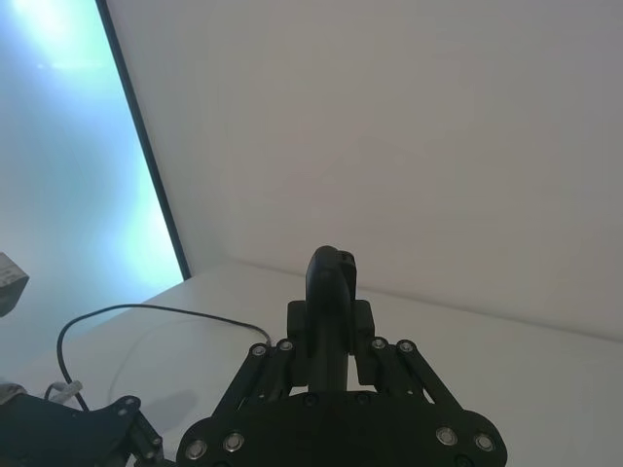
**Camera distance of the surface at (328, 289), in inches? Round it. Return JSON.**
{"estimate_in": 6}

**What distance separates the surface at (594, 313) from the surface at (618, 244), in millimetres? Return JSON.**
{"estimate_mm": 94}

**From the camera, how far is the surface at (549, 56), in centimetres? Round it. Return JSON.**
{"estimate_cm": 36}

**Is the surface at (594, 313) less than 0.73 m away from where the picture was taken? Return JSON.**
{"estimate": true}

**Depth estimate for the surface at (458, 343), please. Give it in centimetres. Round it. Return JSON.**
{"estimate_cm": 49}

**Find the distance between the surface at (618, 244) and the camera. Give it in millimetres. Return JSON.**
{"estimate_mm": 390}

